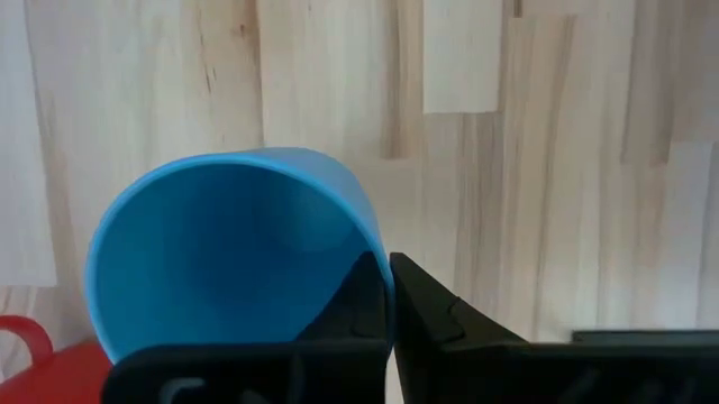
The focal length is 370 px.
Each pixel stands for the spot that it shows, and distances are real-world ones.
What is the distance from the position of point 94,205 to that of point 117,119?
56mm

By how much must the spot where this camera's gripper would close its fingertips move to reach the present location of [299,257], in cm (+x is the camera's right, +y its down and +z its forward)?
(-3.8, 0.7, 6.6)

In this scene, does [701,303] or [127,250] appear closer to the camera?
[127,250]

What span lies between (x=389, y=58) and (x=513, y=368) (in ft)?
0.64

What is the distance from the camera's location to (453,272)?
0.22 meters

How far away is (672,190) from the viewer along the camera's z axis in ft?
0.68

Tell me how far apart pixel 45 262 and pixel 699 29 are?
0.41m

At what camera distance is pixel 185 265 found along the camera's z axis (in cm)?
12.6

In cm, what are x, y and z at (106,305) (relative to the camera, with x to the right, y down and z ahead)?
(-6.3, 2.6, 9.2)

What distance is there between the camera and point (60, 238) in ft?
0.75

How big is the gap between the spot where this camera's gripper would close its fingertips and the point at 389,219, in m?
0.11

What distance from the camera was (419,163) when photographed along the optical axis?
0.21m

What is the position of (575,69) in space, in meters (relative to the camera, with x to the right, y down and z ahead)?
(0.122, -0.075, 0.202)

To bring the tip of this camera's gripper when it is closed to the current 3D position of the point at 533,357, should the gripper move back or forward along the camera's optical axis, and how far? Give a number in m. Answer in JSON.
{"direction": "back", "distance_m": 0.073}

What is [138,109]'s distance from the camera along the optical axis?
217mm

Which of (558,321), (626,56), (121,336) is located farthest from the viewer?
(558,321)

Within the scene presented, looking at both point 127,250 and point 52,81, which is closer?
point 127,250

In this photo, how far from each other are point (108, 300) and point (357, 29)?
17.8 centimetres

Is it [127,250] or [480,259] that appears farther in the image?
[480,259]

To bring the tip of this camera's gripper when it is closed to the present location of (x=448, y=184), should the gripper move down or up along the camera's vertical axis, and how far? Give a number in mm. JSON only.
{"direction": "up", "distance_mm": 30}

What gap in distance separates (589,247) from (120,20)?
1.002ft

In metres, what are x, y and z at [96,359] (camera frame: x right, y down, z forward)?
(-0.153, 0.092, 0.213)

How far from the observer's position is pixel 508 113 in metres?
0.21

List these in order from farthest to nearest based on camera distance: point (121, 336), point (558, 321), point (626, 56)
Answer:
point (558, 321)
point (626, 56)
point (121, 336)

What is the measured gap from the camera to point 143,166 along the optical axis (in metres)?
0.22

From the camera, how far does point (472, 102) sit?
20.7cm

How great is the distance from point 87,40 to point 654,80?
32.6 centimetres
